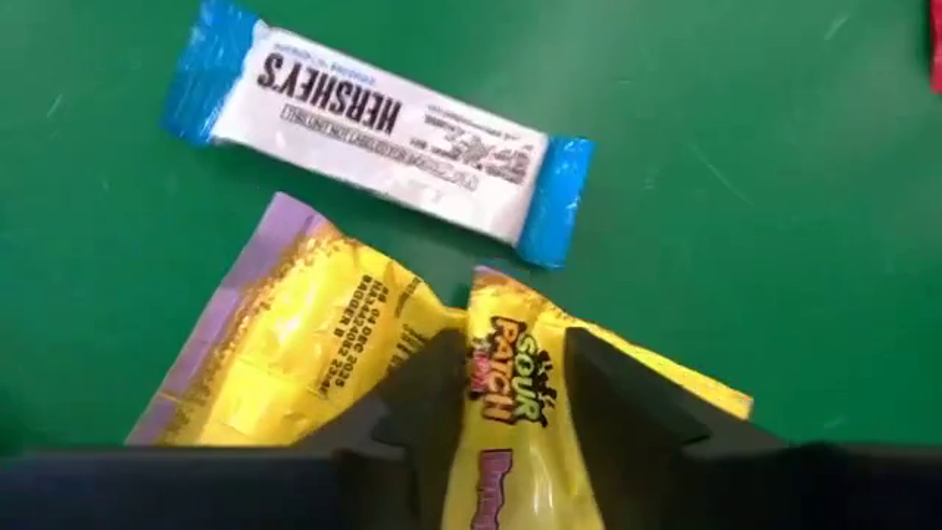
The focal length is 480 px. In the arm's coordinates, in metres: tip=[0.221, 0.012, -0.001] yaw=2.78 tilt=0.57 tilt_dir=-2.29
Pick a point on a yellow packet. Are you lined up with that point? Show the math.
Yellow packet: at (318, 315)
Where the gripper would land: (518, 352)
Error right in the image: about -0.043 m
Error up in the image: about 0.007 m
Image right, in the arm's axes = (cos(yaw), sin(yaw)) = (cos(2.78), sin(2.78)) = (-0.935, 0.354)
Image up, in the arm's axes = (-sin(yaw), cos(yaw)) = (-0.354, -0.935)
Move = error right * image right + error up * image up = -0.043 * (-0.935, 0.354) + 0.007 * (-0.354, -0.935) = (0.038, -0.022) m
New position = tip + move = (0.221, 0.012) + (0.038, -0.022) = (0.259, -0.010) m
Distance to move = sqrt(0.038^2 + (-0.022)^2) = 0.044 m
Lined up (within 0.02 m)? 0.044 >= 0.02, so no
